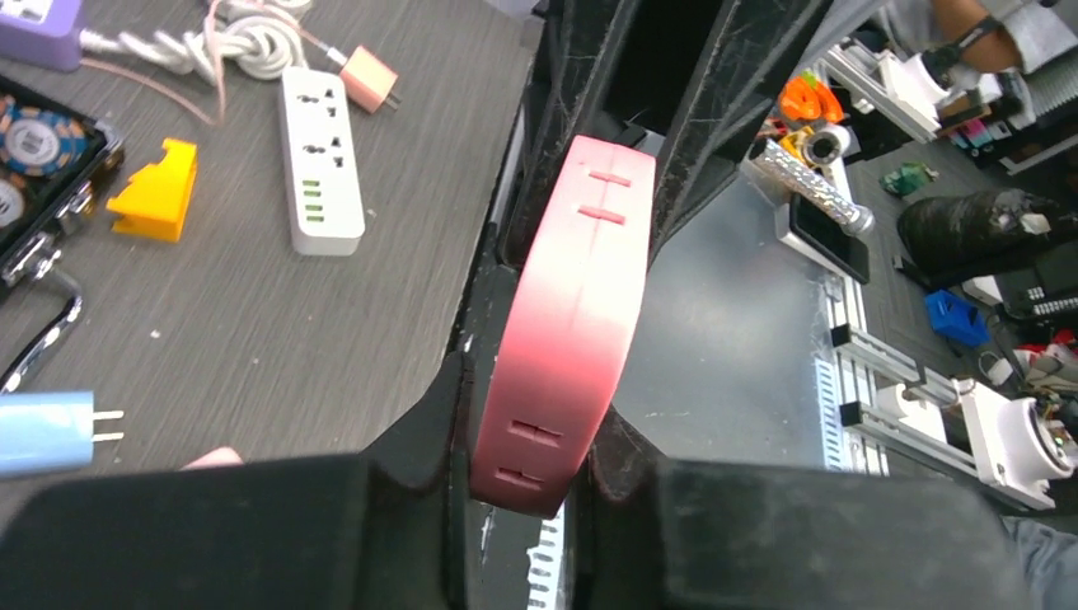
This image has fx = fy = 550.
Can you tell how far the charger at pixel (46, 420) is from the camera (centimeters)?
approx. 29.0 centimeters
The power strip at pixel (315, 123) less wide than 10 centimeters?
yes
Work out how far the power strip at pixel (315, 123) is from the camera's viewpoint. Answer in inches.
approx. 17.5 inches
